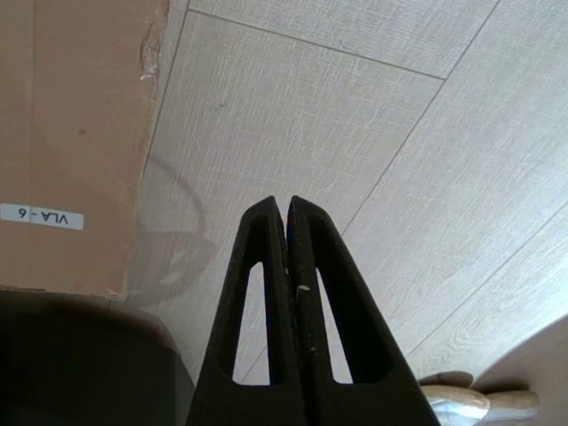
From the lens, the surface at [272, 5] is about 37.1 centimetres away.
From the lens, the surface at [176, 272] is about 56.6 centimetres away.
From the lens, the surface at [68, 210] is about 26.8 centimetres away.
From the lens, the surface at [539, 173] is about 52.8 centimetres away.
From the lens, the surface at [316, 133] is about 45.8 centimetres away.
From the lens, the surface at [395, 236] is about 56.9 centimetres away.
